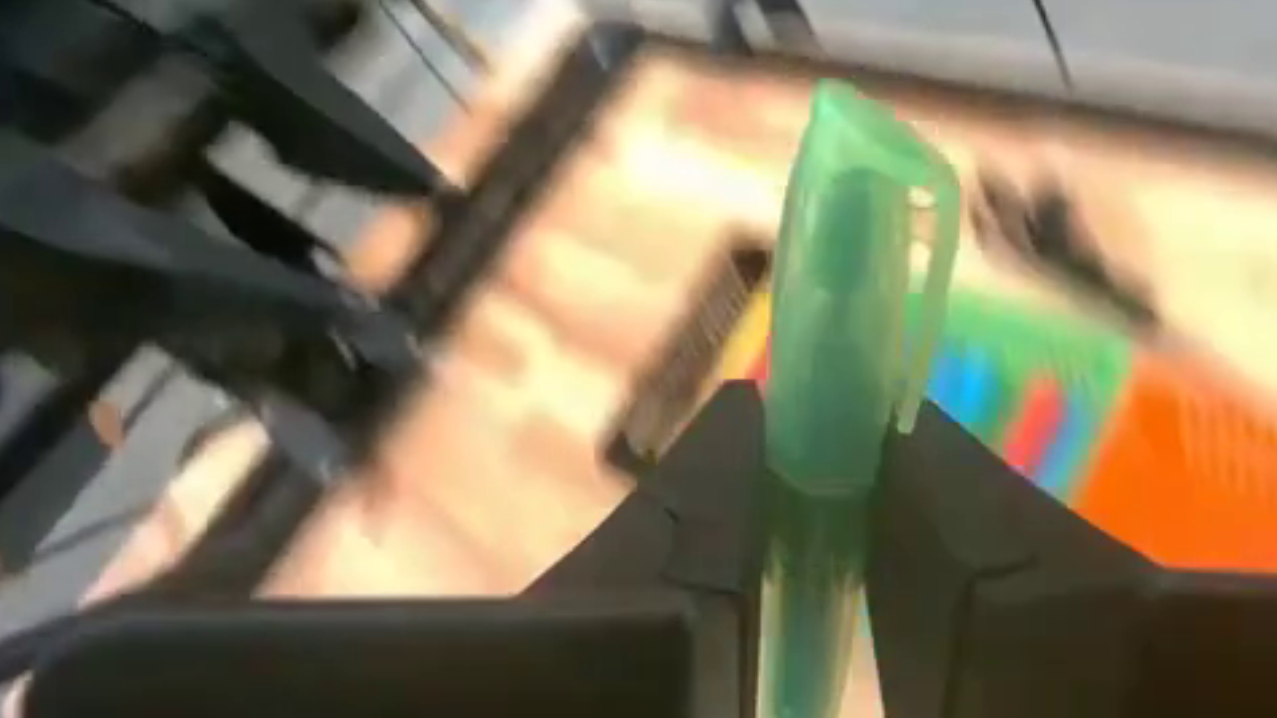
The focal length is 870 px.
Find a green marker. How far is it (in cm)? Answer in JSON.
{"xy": [845, 318], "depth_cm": 8.4}
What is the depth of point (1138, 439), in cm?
37.0
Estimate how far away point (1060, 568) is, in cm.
6.1
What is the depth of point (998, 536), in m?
0.066
